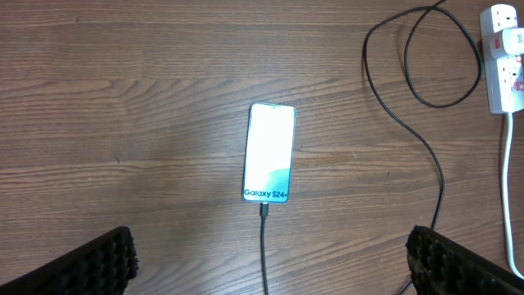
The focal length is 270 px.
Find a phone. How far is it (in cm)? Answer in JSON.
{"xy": [272, 117], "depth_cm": 43.5}
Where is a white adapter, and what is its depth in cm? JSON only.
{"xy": [503, 42], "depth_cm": 47.7}
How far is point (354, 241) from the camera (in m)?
0.463
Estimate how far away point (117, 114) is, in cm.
40.0
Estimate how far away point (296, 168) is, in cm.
44.8
